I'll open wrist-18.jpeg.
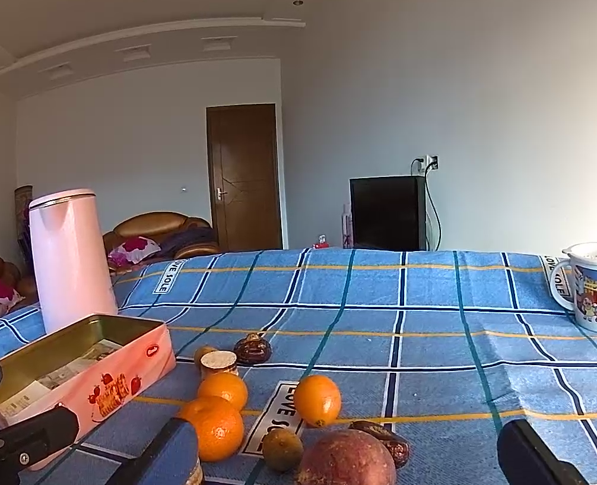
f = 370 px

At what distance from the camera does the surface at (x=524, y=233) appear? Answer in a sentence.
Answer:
The range from the camera to the surface at (x=524, y=233) is 124.6 centimeters.
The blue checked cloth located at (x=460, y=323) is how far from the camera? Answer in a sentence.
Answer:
The estimated depth of the blue checked cloth located at (x=460, y=323) from the camera is 38.8 centimeters.
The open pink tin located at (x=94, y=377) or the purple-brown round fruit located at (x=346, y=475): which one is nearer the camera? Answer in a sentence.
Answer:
Between the open pink tin located at (x=94, y=377) and the purple-brown round fruit located at (x=346, y=475), the one closer to the camera is the purple-brown round fruit.
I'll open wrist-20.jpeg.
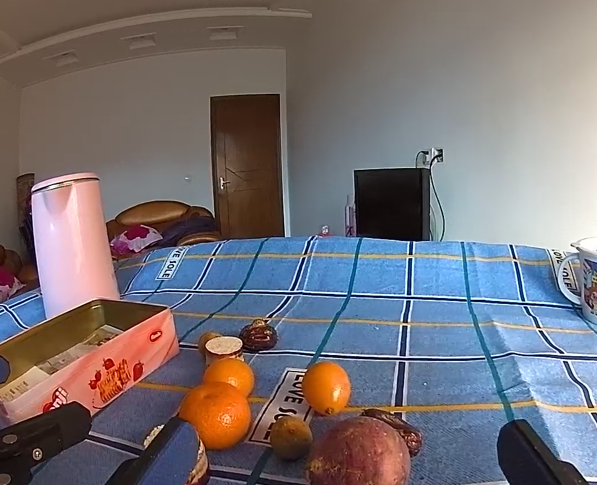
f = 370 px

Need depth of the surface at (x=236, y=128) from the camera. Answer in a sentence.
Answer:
The range from the camera to the surface at (x=236, y=128) is 444.1 centimeters.
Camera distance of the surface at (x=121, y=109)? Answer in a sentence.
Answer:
Relative to the camera, the surface at (x=121, y=109) sits at a depth of 390.6 centimeters.
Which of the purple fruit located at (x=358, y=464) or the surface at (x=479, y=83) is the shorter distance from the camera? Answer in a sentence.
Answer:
For the purple fruit located at (x=358, y=464) versus the surface at (x=479, y=83), closer to the camera is the purple fruit located at (x=358, y=464).
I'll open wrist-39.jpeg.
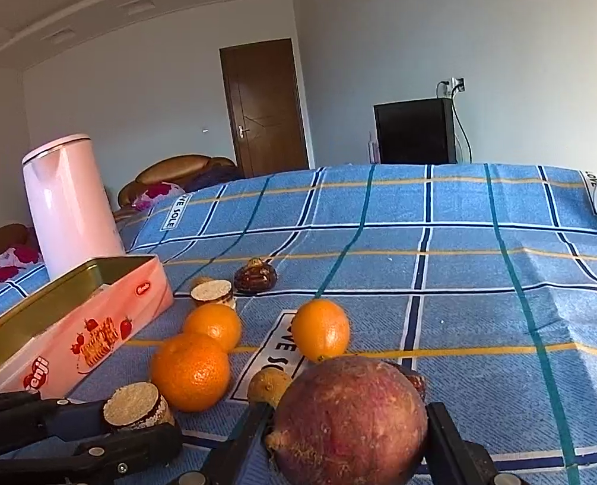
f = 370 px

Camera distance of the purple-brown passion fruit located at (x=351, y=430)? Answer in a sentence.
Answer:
Relative to the camera, the purple-brown passion fruit located at (x=351, y=430) sits at a depth of 8.3 centimeters.
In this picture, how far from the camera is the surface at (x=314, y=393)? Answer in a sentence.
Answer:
The surface at (x=314, y=393) has a depth from the camera of 9.3 centimeters.
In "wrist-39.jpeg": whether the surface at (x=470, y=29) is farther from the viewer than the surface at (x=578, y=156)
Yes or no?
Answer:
Yes
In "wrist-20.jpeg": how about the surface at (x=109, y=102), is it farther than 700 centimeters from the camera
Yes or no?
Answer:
No
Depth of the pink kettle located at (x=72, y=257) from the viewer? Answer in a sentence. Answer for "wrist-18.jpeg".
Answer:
The pink kettle located at (x=72, y=257) is at a depth of 47.9 centimeters.
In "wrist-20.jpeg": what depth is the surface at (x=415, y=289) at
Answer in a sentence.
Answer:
The surface at (x=415, y=289) sits 45.6 centimeters from the camera.
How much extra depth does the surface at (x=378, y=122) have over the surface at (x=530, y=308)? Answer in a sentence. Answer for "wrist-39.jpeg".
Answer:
Along the optical axis, the surface at (x=378, y=122) is offset behind the surface at (x=530, y=308) by 195.6 centimeters.
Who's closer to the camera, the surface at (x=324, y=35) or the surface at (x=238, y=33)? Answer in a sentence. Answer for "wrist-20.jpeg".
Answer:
Of the two, the surface at (x=324, y=35) and the surface at (x=238, y=33), the one nearest the camera is the surface at (x=324, y=35).
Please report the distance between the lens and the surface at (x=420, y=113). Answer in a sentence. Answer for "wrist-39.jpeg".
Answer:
The estimated depth of the surface at (x=420, y=113) from the camera is 168.3 centimeters.
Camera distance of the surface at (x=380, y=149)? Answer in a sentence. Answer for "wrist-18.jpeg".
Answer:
The surface at (x=380, y=149) appears at a camera distance of 230.6 centimeters.
